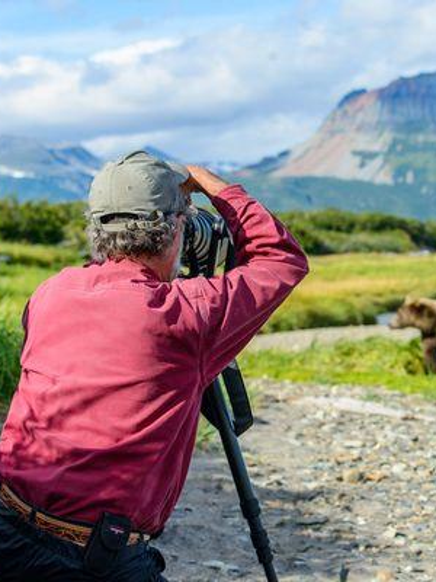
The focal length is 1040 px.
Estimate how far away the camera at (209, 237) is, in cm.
309.1
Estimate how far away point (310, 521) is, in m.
6.711
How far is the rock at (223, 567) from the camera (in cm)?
556.6
